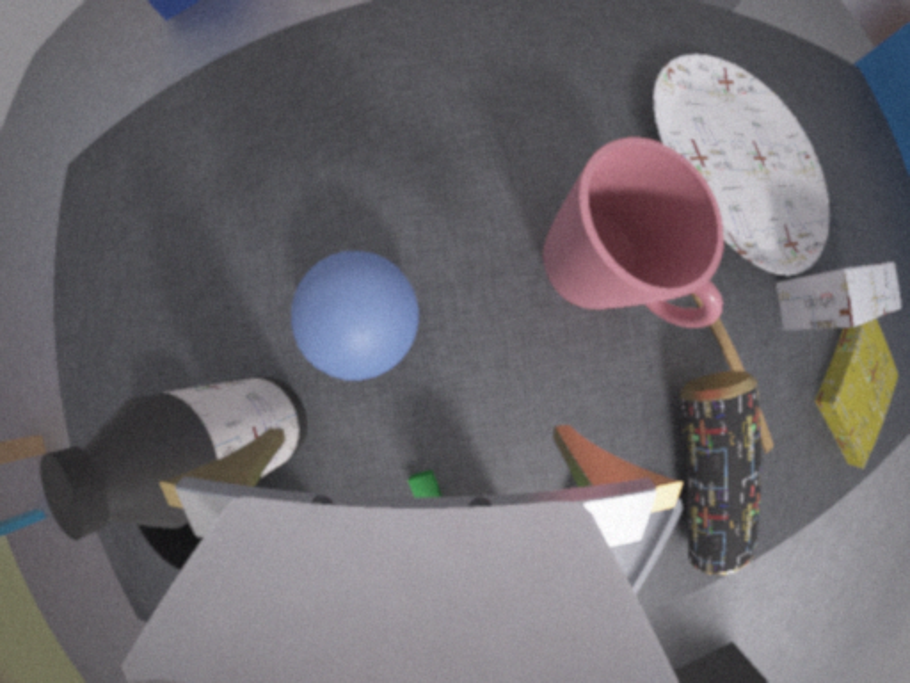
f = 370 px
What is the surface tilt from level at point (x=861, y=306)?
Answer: Approximately 1 degree
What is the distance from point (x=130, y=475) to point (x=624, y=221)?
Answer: Approximately 272 mm
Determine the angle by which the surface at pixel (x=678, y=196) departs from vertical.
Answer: Approximately 1 degree
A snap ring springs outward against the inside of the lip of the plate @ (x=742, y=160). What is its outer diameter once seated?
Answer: Approximately 195 mm
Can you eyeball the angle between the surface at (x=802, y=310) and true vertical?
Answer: Approximately 0 degrees
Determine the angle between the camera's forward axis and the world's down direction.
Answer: Approximately 2 degrees
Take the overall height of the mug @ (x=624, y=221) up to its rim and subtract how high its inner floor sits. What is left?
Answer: Approximately 82 mm
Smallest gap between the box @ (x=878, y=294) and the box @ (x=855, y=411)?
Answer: Approximately 11 mm
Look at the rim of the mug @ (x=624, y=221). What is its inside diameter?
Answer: Approximately 64 mm
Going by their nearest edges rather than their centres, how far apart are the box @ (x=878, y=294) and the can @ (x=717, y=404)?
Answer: Approximately 78 mm
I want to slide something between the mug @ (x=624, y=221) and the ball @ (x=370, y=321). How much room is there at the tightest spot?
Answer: Approximately 75 mm
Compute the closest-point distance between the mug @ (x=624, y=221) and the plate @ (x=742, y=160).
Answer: Approximately 48 mm
